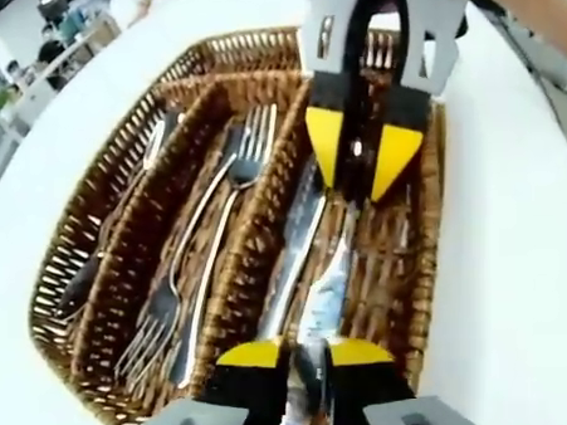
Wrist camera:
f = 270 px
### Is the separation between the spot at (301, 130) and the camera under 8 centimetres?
no

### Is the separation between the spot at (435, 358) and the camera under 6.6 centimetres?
no

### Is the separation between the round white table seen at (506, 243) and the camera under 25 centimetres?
yes

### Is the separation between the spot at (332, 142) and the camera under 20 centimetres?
yes

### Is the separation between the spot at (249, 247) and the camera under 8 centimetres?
no

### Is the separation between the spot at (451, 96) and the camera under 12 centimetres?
no

